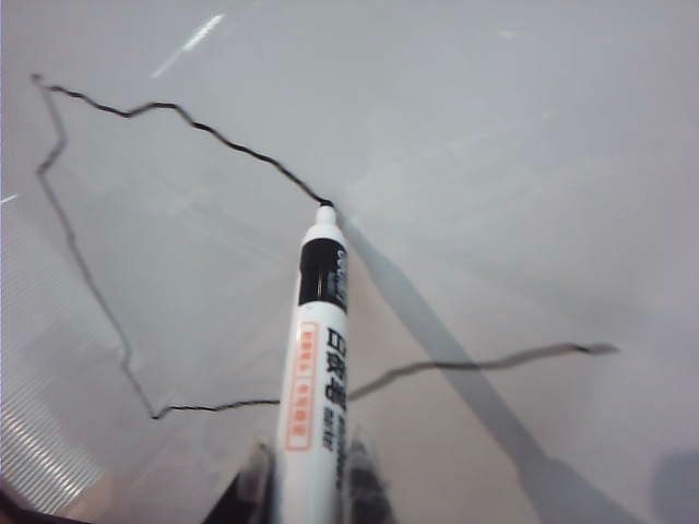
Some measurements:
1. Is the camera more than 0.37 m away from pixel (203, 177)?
No.
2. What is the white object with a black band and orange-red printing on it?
A whiteboard marker
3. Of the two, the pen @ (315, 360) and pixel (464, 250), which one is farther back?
pixel (464, 250)
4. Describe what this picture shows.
A white marker held by a gripper is touching a pale, glossy surface at the end of a wobbly dark line that forms an open shape.
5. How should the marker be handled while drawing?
Hold it firmly by the barrel and press the tip only lightly on the surface.
